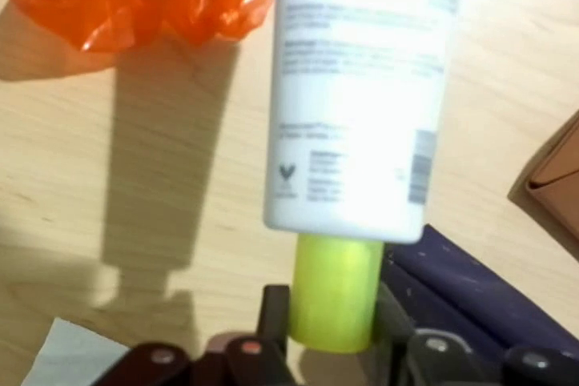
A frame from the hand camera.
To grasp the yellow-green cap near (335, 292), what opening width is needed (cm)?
~2.2 cm.
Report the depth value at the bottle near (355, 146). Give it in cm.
~14.0 cm.
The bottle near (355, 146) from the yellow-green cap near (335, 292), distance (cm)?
~3.7 cm.
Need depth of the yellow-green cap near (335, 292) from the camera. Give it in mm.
~151 mm.
